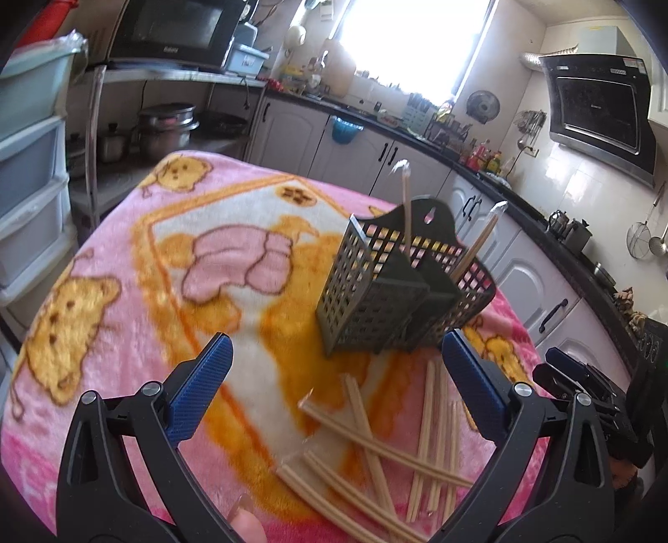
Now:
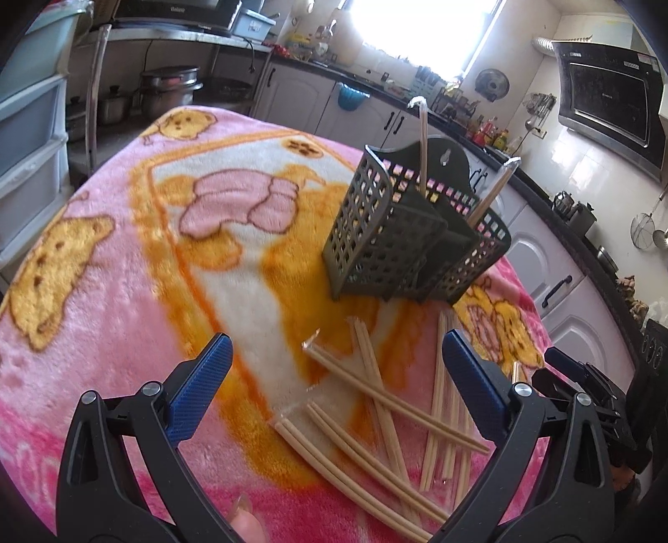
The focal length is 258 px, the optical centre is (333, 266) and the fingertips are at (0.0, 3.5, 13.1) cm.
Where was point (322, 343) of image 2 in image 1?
[316, 400]
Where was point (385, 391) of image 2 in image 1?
[373, 439]
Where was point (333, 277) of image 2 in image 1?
[325, 336]
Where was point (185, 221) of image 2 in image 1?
[187, 285]
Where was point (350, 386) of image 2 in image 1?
[341, 437]
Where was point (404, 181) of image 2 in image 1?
[390, 242]
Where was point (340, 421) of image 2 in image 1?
[332, 466]
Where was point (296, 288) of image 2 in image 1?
[291, 349]
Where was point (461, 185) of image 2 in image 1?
[448, 237]
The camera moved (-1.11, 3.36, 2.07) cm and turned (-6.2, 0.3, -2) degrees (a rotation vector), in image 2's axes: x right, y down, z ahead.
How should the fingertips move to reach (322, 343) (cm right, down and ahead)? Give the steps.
Same point in image 1: (316, 400)
Lens distortion: too large to triangulate
Depth by eye ~ 20.0 cm
Right of the camera ~ -0.9 cm
Down from the camera ~ 6.2 cm
From the fingertips = (right, down, depth) - fingertips = (-0.9, 6.2, 20.0) - (0.0, 3.5, 13.1) = (-0.9, 2.7, 6.9) cm
Between the fingers? no
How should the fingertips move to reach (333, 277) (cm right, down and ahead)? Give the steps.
Same point in image 1: (325, 336)
Lens distortion: too large to triangulate
Depth by eye ~ 24.7 cm
Right of the camera = (x - centre x) * depth / focal length = (333 - 333) * 24.7 / 258 = 0.0 cm
Down from the camera = (y - centre y) * depth / focal length = (277 - 266) * 24.7 / 258 = 1.1 cm
From the fingertips = (right, down, depth) - fingertips = (0.0, 1.1, 24.7) - (0.0, 3.5, 13.1) = (0.0, -2.4, 11.6) cm
Between the fingers? no
